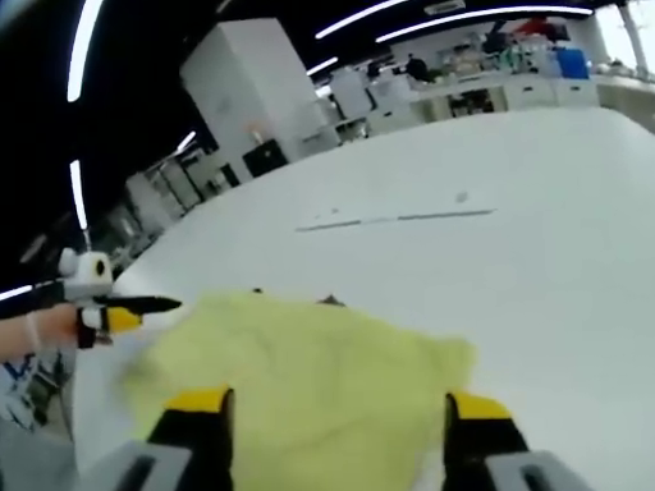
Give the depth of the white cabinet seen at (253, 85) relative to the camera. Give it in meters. 2.253 m.
